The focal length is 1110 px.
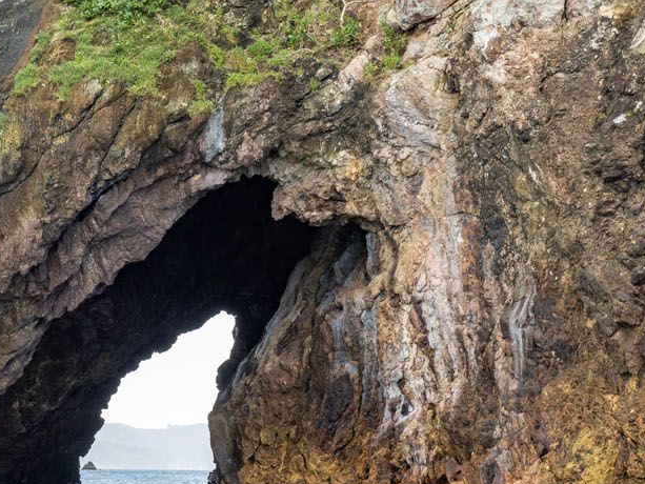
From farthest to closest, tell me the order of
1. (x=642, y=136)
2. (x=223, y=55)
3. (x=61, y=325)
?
(x=61, y=325) → (x=223, y=55) → (x=642, y=136)

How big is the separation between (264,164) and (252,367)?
14.5 ft

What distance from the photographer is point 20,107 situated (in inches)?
855

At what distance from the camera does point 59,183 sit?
2117 centimetres

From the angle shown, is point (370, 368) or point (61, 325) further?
point (61, 325)

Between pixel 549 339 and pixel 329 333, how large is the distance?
4.44m

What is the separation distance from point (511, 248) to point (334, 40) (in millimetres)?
5338

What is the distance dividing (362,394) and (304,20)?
7251 millimetres

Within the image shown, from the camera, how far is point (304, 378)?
2183 centimetres

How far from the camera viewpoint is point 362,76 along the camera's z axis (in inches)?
811

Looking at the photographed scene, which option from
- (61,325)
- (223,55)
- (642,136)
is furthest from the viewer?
(61,325)

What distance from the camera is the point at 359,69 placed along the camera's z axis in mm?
20700

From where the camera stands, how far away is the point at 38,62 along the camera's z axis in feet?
73.2

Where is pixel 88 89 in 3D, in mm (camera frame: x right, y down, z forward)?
(-4576, -2993, 21337)

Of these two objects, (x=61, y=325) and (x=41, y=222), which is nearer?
(x=41, y=222)

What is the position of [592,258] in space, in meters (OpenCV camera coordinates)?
(4.25, 0.26, 18.52)

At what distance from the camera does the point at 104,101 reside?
2124 centimetres

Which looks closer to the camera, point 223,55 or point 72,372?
point 223,55

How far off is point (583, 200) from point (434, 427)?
459 centimetres

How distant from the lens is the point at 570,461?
18.3 metres

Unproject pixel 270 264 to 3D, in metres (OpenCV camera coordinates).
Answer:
(-1.36, 0.59, 28.87)

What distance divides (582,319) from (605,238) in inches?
53.3

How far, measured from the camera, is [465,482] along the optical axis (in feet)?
62.9
